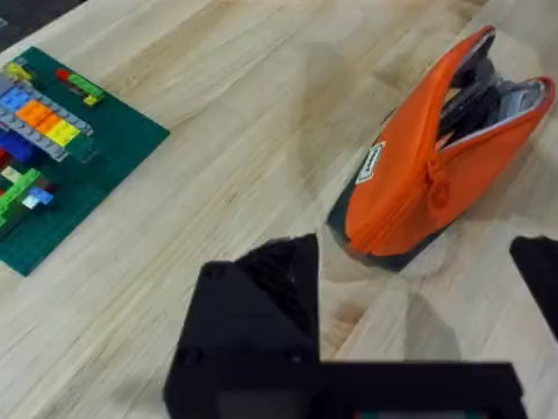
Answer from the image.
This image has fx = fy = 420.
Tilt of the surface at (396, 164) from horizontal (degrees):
67 deg
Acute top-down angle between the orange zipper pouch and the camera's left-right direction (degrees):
42 deg
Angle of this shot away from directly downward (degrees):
25 deg
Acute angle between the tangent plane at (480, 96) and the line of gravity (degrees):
83 deg
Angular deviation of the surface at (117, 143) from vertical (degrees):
88 deg
